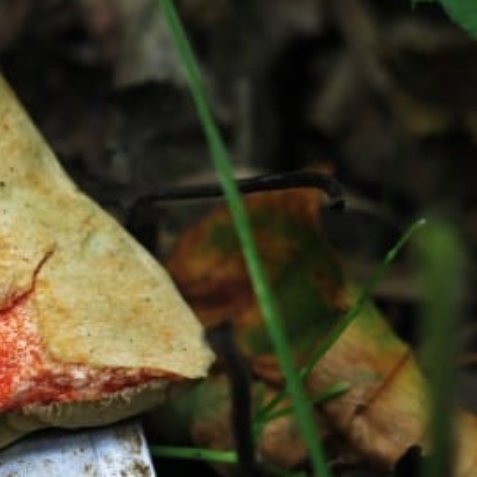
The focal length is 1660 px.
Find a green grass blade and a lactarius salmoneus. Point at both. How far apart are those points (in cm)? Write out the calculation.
Green grass blade: pixel (347, 315), depth: about 25.9 cm
Lactarius salmoneus: pixel (4, 287), depth: about 25.2 cm
Offset in the image plane: about 5.4 cm
Depth offset = 25.9 - 25.2 = 0.7 cm
Distance = sqrt(offset in the image plane^2 + depth offset^2) = sqrt(5.4^2 + 0.7^2) = 5.4 cm
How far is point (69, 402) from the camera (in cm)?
24.4
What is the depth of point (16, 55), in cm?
37.1
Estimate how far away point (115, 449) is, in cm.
25.2
